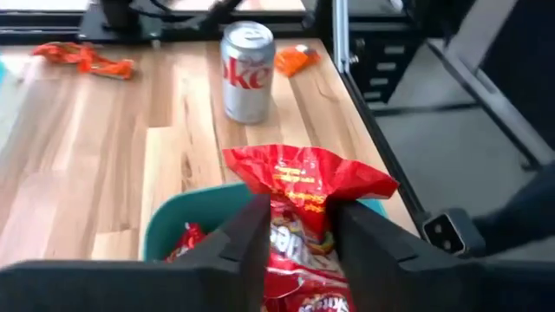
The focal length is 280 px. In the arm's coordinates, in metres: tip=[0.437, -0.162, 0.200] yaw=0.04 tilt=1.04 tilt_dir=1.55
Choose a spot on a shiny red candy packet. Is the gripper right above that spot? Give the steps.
Shiny red candy packet: at (305, 185)
Where the gripper would land: (305, 207)
Error right in the image ≈ -0.002 m
Error up in the image ≈ 0.000 m
Image right, in the arm's axes = (cos(yaw), sin(yaw)) = (cos(0.04), sin(0.04)) = (0.999, 0.040)
Image up, in the arm's axes = (-sin(yaw), cos(yaw)) = (-0.040, 0.999)
Move = error right × image right + error up × image up = -0.002 × (0.999, 0.040) + 0.000 × (-0.040, 0.999) = (-0.002, 0.000) m
New position = tip + move = (0.437, -0.162) + (-0.002, 0.000) = (0.435, -0.162) m
Distance to move = √((-0.002)² + 0.000²) = 0.002 m
Lined up (within 0.02 m)? 0.002 < 0.02, so yes
